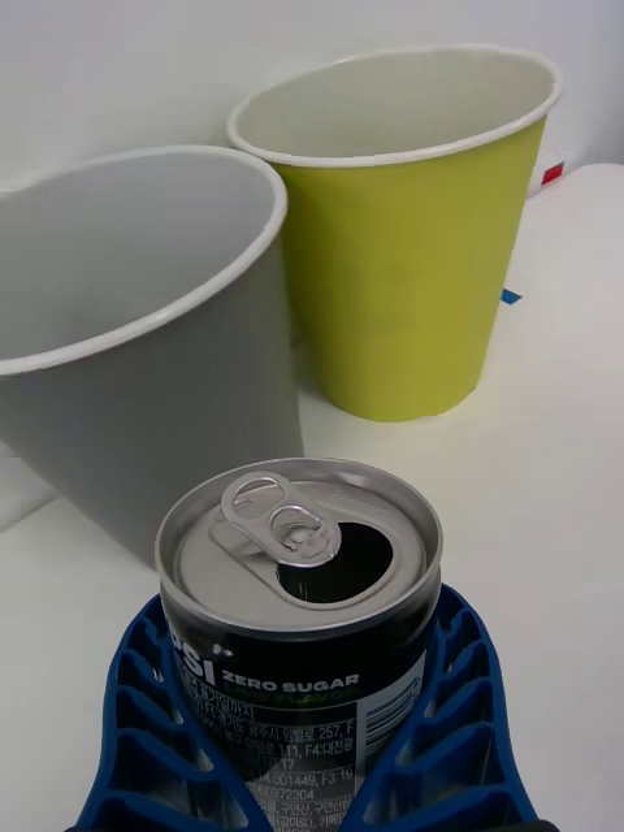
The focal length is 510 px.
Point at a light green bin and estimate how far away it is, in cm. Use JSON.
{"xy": [410, 248], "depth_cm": 30.6}
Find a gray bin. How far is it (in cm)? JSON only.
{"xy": [144, 391], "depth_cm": 22.4}
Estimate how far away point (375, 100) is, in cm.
39.7
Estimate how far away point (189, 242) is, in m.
0.343
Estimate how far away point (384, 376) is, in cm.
39.9
